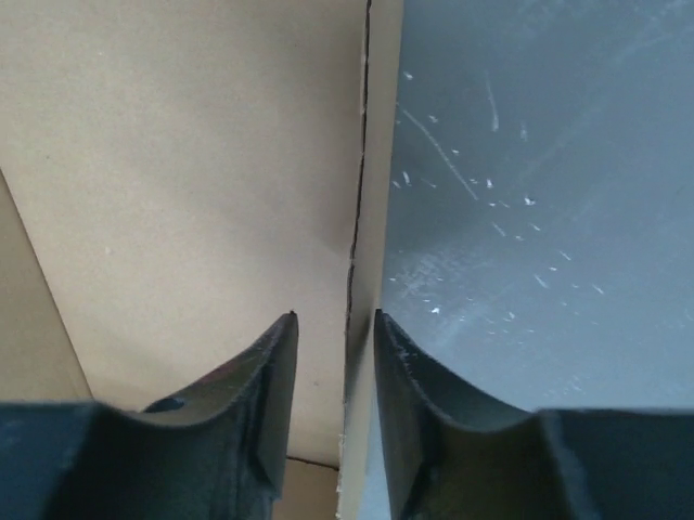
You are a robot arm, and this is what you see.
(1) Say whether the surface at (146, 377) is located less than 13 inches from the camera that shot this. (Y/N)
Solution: Y.
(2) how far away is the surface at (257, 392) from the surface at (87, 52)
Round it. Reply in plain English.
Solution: 6 inches or so.
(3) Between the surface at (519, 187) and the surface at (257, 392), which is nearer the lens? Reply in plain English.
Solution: It looks like the surface at (257, 392) is nearer.
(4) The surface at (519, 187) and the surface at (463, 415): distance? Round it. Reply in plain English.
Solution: Somewhere around 4 inches.
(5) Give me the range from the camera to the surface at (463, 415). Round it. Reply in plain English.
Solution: It's roughly 3 inches from the lens.
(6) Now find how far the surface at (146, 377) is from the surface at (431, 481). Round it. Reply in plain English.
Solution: Roughly 9 inches in a straight line.
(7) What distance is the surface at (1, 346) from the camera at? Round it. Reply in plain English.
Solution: Its depth is about 8 inches.
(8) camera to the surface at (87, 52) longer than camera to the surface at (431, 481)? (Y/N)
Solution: Y.
